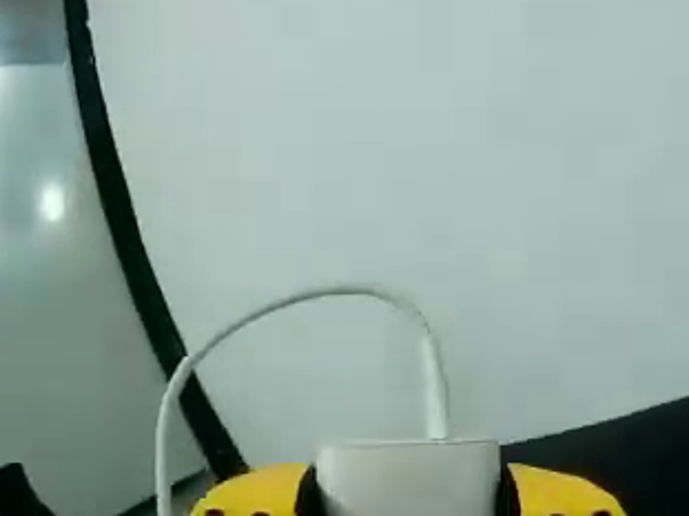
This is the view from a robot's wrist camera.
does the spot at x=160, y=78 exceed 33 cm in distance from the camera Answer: yes
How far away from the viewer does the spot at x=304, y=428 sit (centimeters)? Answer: 66.9 cm
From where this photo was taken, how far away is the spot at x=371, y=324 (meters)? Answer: 0.543 m
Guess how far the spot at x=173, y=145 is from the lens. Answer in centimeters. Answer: 73.1 cm
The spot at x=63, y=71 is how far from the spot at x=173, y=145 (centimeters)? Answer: 48.1 cm
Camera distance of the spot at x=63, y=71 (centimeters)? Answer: 89.1 cm
